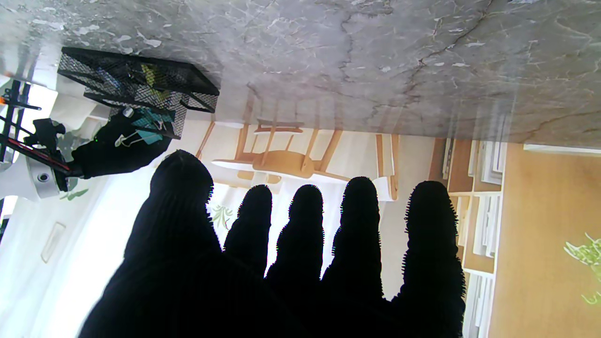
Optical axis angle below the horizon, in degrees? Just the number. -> 3
